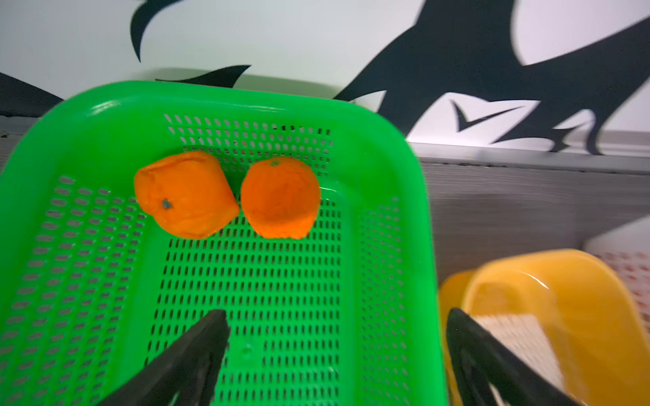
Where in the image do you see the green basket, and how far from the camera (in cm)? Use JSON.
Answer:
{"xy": [383, 224], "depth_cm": 18.7}

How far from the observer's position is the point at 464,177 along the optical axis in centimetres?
28.8

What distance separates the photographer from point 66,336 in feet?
0.520

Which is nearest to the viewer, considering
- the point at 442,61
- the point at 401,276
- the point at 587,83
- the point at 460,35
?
the point at 401,276

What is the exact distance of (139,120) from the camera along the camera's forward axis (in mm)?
167

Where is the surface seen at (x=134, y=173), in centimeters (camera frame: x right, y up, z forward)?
(-16.7, 1.8, 19.3)

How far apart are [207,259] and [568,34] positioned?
0.357 meters

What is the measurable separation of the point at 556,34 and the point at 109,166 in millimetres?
366

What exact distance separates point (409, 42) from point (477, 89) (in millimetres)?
98

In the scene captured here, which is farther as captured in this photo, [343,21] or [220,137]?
[220,137]

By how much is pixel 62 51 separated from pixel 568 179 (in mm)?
552

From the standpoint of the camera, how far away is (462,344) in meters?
0.084

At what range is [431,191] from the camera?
0.275m

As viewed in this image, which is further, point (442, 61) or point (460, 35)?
point (442, 61)

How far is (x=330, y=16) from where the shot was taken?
0.161 meters

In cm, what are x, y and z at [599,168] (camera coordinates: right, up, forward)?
(38.6, 3.6, 32.5)

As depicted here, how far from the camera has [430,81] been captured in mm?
218

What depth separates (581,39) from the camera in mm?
183
